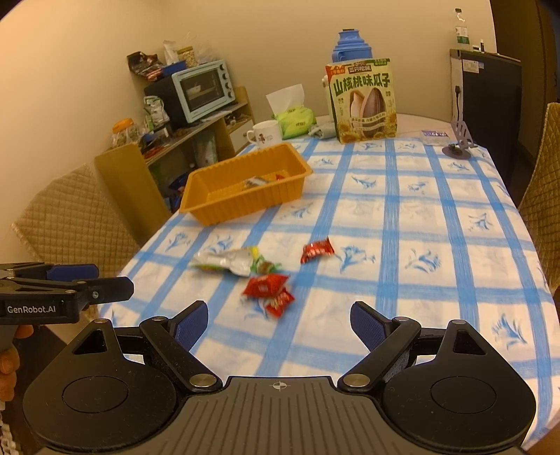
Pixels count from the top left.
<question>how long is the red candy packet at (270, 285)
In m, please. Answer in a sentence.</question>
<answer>The real-world length of the red candy packet at (270, 285) comes to approximately 0.051 metres.</answer>
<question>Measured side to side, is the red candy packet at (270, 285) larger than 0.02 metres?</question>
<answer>yep</answer>
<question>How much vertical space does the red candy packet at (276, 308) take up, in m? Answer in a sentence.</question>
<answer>In this pose, the height of the red candy packet at (276, 308) is 0.020 metres.</answer>
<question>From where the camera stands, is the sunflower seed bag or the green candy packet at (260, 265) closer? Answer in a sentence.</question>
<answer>Checking the sunflower seed bag against the green candy packet at (260, 265), the one with less depth is the green candy packet.</answer>
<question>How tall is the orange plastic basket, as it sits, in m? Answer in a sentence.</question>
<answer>The orange plastic basket rises 0.064 metres from the work surface.</answer>
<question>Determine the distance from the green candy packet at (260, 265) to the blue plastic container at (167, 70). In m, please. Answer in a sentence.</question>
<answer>The actual distance between the green candy packet at (260, 265) and the blue plastic container at (167, 70) is close to 1.269 metres.</answer>
